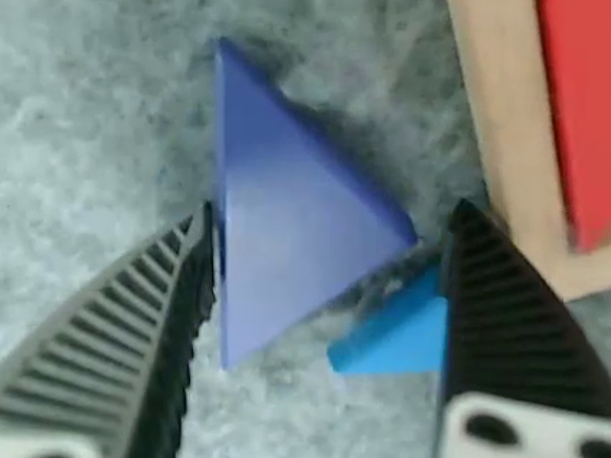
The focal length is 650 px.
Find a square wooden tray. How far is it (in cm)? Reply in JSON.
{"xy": [474, 12], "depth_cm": 9.3}
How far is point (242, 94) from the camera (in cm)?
9.9
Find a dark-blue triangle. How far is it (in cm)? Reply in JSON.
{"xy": [287, 213], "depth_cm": 10.6}
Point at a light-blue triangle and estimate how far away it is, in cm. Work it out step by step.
Pixel: (395, 336)
Edge pixels: (379, 305), (434, 371)
Span in the image = sqrt((434 - 379)**2 + (371 - 305)**2) = 86 px
Actual span ~ 1.6 cm
Depth = focal length * actual span / span in the image = 650 * 1.6 / 86 = 12.1 cm
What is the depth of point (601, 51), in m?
0.097
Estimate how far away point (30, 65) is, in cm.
10.3
